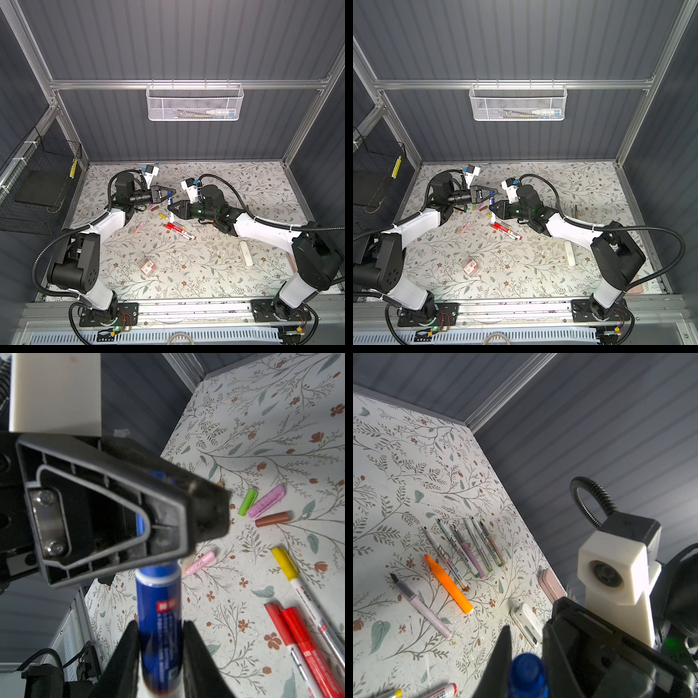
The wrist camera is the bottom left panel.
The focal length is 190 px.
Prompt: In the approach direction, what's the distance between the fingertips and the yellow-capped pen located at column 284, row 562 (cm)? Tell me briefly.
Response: 12.2 cm in the pointing direction.

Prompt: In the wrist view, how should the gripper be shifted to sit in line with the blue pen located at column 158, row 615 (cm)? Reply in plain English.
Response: 0.0 cm left and 2.6 cm up in the gripper's own frame.

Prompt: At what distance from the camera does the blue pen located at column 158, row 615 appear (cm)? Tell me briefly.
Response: About 7.2 cm from the camera.

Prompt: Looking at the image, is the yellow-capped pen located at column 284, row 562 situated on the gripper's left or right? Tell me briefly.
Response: Pretty sure it's right.

